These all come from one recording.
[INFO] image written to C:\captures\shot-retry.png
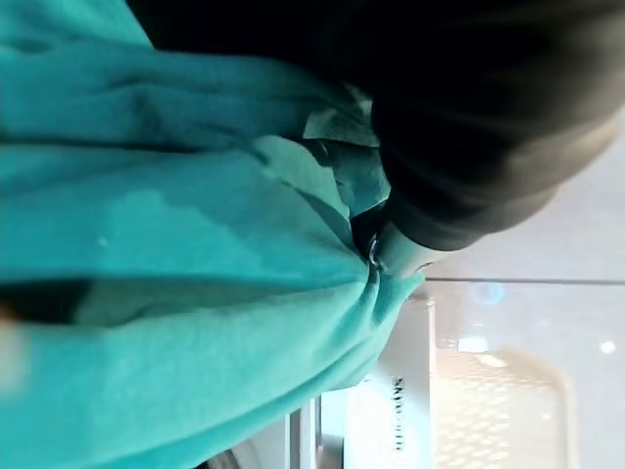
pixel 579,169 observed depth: 6.6 centimetres.
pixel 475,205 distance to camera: 6.6 centimetres.
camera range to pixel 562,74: 3.7 centimetres.
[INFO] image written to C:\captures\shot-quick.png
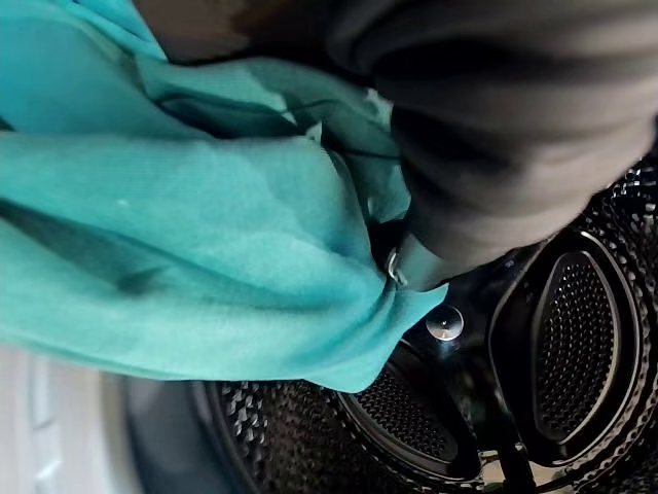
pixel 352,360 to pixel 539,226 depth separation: 2.5 centimetres.
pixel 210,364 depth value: 8.4 centimetres.
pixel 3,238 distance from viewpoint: 7.9 centimetres.
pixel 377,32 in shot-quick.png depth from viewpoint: 6.2 centimetres.
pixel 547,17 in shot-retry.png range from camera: 3.2 centimetres.
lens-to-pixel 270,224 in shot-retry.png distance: 9.3 centimetres.
